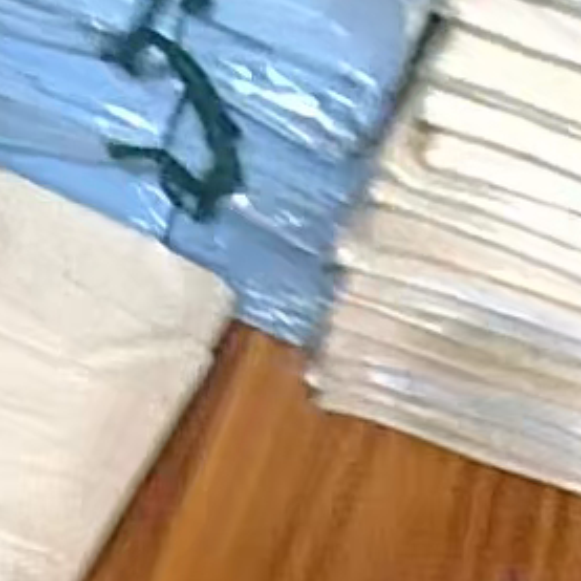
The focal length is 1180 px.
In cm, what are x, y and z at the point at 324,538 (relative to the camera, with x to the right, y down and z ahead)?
(1.8, 13.8, 67.0)

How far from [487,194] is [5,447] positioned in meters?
0.263

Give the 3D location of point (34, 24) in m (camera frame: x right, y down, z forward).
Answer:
(-0.140, -0.146, 0.634)

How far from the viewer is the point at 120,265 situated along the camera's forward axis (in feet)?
2.152

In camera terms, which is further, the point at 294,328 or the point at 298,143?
the point at 294,328

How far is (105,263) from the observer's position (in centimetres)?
65.2

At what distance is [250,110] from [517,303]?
6.68 inches

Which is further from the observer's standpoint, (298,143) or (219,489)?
(219,489)

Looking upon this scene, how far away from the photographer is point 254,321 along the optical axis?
0.757 m

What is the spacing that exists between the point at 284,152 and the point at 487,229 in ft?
0.383

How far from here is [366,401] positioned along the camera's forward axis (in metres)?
0.695

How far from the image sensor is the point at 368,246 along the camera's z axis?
0.615 metres

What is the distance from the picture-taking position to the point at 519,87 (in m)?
0.513

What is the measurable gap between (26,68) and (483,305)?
0.282 meters

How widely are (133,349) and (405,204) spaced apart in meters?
0.165

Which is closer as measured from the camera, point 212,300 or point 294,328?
point 212,300

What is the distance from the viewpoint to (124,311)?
2.103 ft

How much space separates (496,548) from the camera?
26.65 inches

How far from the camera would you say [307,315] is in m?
0.740

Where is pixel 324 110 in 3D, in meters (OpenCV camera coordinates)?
(0.017, -0.093, 0.609)

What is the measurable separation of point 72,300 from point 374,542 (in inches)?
8.46
